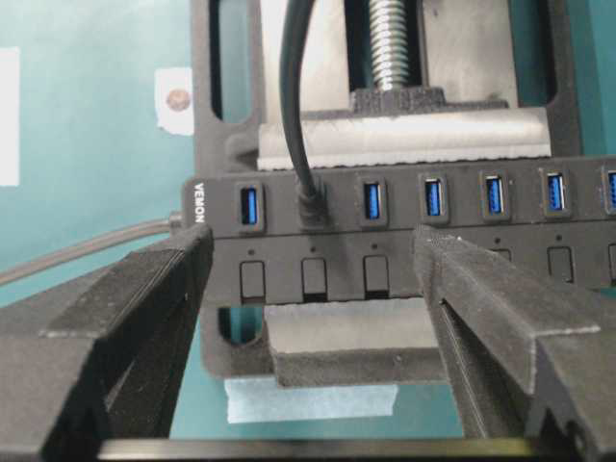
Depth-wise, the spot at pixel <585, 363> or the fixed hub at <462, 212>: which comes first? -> The spot at pixel <585, 363>
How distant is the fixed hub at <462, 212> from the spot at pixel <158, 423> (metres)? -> 0.129 m
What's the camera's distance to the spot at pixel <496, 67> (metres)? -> 0.240 m
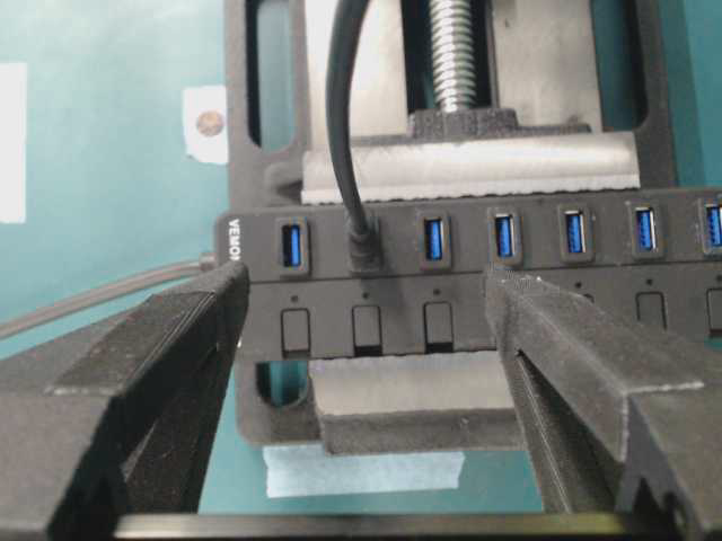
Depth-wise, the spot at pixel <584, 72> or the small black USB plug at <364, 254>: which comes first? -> The small black USB plug at <364, 254>
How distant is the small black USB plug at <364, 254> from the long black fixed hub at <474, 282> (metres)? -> 0.034 m
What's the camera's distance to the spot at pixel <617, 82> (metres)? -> 0.276 m
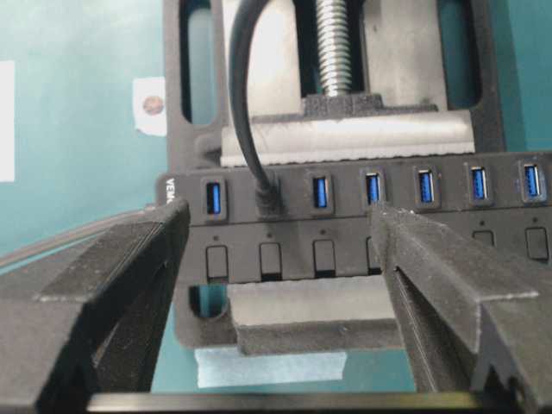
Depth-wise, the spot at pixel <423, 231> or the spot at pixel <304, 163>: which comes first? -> The spot at pixel <423, 231>
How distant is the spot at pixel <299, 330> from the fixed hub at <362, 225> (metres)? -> 0.047 m
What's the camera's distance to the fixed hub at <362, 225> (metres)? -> 0.214 m
